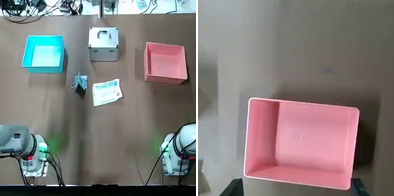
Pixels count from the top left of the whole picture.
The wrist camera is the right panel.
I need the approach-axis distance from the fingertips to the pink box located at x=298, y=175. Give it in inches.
16.0

